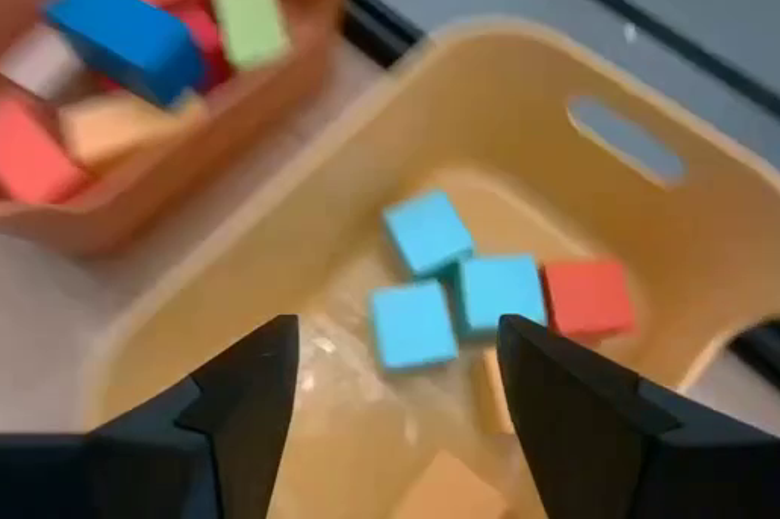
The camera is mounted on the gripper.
Say someone nudges the orange bin located at (93, 111) straight away from the middle of the picture. Would it slide right or left? Format: JSON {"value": "left"}
If the camera pans left, will the orange bin located at (93, 111) drift toward the middle of the frame? Format: JSON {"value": "yes"}
Turning the photo upside down by flipping it top to bottom, on which side would the yellow bin located at (714, 202) appear, right or left? Format: JSON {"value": "right"}
